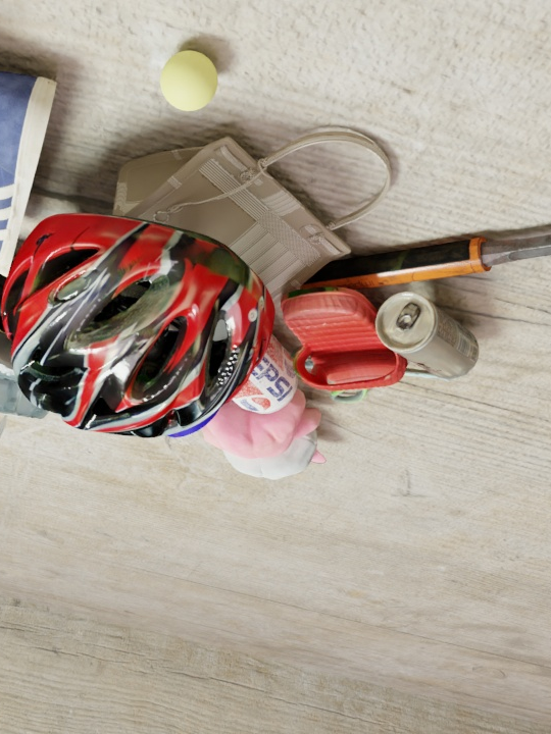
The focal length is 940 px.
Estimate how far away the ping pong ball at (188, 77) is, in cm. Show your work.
Opposite edges: (188, 49), (188, 111)
True size ≈ 4.3 cm
Size in pixels = 111 − 49 = 62 px
Depth = focal length × true size ÷ size in pixels = 940 × 4.3 ÷ 62 = 65.2 cm
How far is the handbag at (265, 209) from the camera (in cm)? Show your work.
Opposite edges: (116, 183), (392, 183)
True size ≈ 22.4 cm
Size in pixels = 392 − 116 = 276 px
Depth = focal length × true size ÷ size in pixels = 940 × 22.4 ÷ 276 = 76.3 cm
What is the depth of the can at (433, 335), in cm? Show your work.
Opposite edges: (380, 305), (467, 373)
True size ≈ 10.0 cm
Size in pixels = √((467 − 380)² + (373 − 305)²) = 110 px
Depth = focal length × true size ÷ size in pixels = 940 × 10.0 ÷ 110 = 85.5 cm
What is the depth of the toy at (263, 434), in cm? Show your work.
Opposite edges: (202, 434), (316, 434)
True size ≈ 13.7 cm
Size in pixels = 316 − 202 = 114 px
Depth = focal length × true size ÷ size in pixels = 940 × 13.7 ÷ 114 = 113.0 cm
